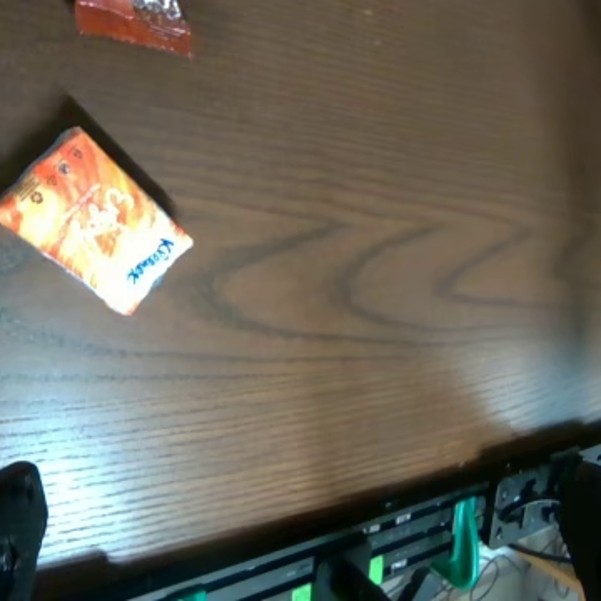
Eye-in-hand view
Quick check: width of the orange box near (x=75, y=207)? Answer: about 0.048 m
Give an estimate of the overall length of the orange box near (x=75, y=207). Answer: about 0.072 m
